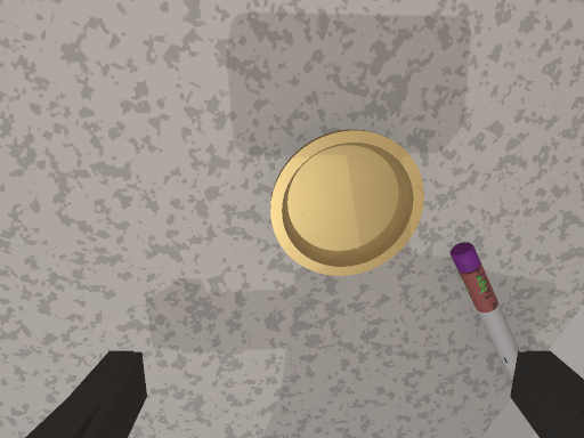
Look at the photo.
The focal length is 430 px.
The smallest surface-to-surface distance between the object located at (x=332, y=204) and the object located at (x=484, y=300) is 2.5 cm.
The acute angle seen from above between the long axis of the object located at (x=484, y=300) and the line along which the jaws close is 60 degrees.
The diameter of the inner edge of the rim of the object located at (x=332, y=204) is 5.0 cm.
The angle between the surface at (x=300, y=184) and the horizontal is 0 degrees.
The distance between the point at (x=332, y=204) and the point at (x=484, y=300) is 8.1 cm.
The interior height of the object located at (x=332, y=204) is 0.8 cm.
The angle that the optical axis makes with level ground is 65 degrees.
